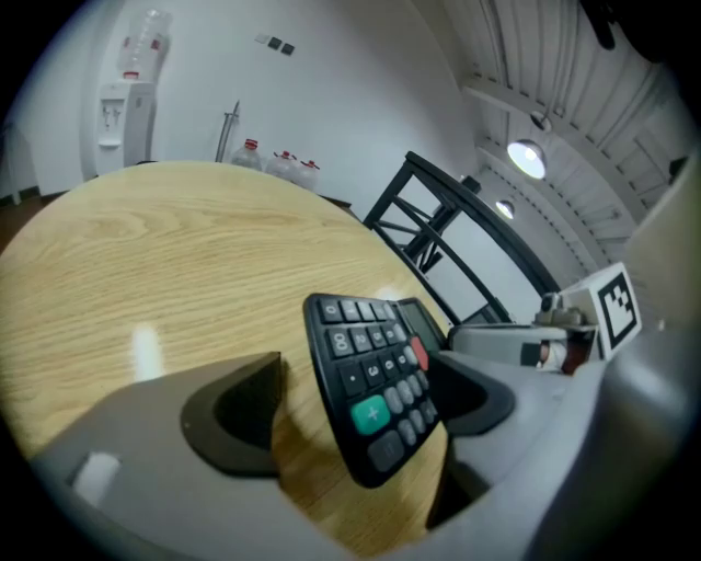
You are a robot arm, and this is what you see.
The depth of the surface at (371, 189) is 2.51 meters.
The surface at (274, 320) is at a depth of 0.11 meters.
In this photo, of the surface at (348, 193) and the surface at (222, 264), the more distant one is the surface at (348, 193).
